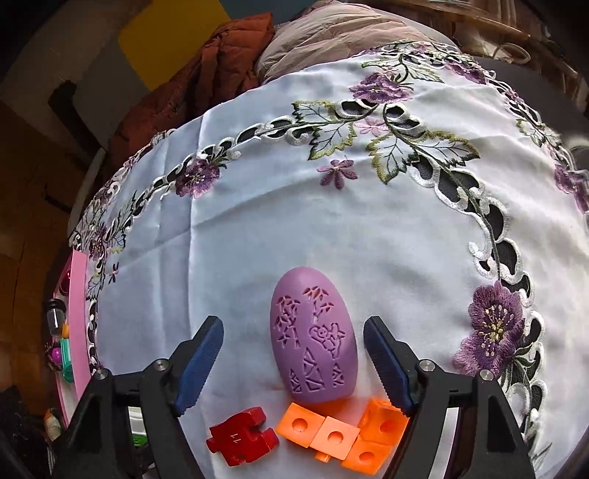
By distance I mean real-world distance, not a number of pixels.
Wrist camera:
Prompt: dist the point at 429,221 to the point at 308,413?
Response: 129 millimetres

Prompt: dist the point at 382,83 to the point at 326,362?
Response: 252 millimetres

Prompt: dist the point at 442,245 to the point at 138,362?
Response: 258 millimetres

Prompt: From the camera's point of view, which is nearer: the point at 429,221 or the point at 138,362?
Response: The point at 429,221

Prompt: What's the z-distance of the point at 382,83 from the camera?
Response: 169 millimetres

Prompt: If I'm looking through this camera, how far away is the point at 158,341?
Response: 158 millimetres

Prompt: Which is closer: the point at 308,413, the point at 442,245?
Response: The point at 308,413

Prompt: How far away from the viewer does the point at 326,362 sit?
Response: 95 millimetres

